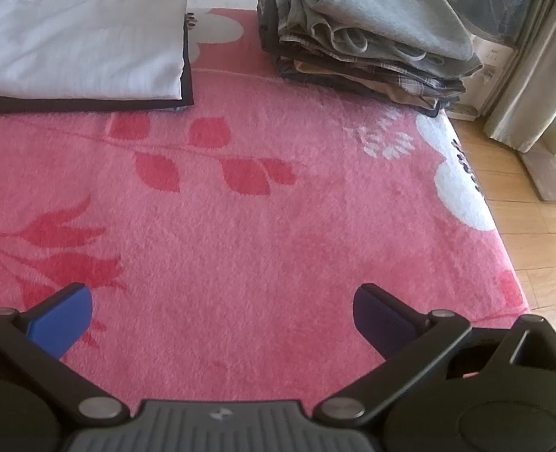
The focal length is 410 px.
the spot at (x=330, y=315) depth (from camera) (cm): 35
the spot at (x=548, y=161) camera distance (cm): 143
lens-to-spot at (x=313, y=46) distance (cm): 43
